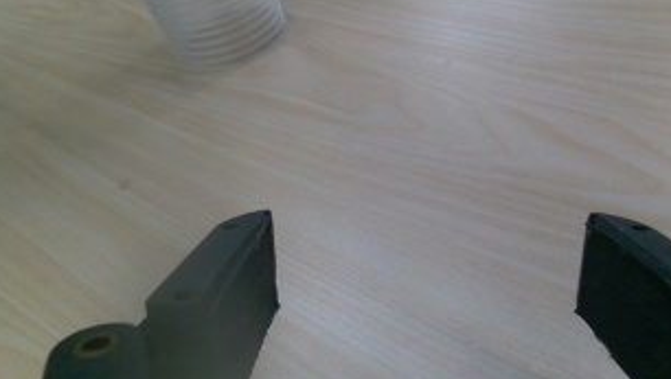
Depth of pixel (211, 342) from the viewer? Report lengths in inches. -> Roughly 2.7 in.
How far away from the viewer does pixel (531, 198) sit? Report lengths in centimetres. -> Close to 16.6 cm.
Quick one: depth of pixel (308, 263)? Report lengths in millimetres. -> Roughly 173 mm.
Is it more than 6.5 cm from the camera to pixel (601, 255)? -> Yes
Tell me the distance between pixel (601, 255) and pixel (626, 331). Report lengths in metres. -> It's about 0.015 m.
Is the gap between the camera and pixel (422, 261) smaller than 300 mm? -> Yes
